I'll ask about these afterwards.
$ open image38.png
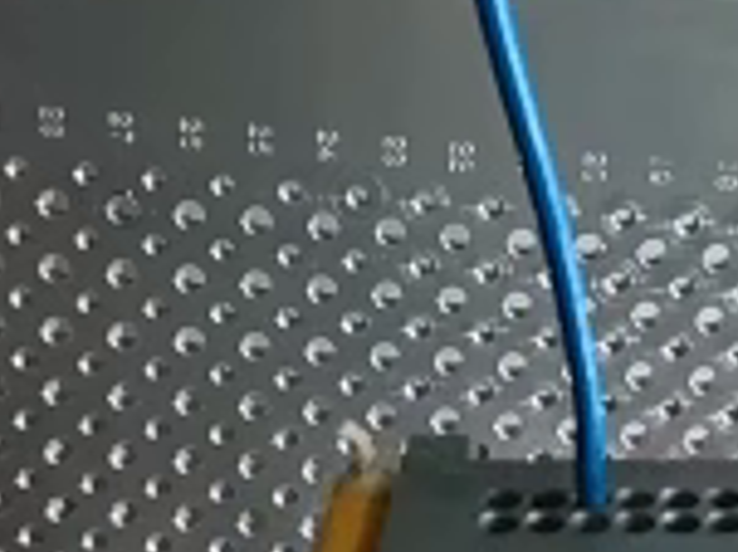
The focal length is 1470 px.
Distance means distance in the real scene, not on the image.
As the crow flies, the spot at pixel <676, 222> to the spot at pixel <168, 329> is 160 millimetres.
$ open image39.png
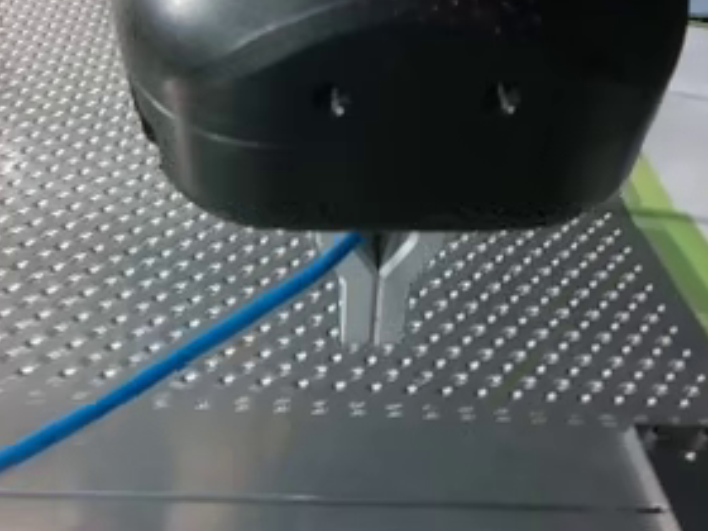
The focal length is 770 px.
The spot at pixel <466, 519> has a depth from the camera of 359 millimetres.
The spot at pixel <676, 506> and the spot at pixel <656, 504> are 9 millimetres apart.
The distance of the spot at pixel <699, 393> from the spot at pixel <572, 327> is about 79 millimetres.
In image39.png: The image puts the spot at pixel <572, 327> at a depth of 481 millimetres.
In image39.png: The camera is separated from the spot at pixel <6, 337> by 391 millimetres.
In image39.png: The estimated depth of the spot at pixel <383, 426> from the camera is 393 millimetres.
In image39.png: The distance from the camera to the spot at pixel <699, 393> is 456 millimetres.
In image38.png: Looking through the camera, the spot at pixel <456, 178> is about 442 millimetres away.
